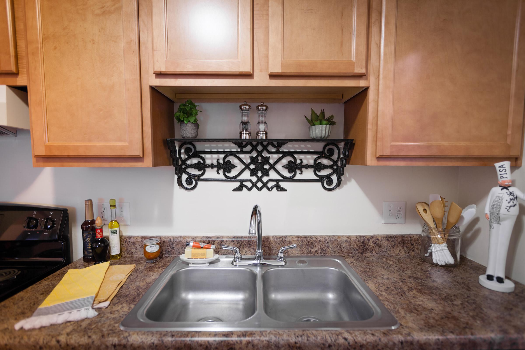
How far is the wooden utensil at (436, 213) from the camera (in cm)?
112.3
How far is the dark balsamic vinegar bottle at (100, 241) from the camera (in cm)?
115.1
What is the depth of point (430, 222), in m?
1.151
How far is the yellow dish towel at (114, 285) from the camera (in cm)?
96.2
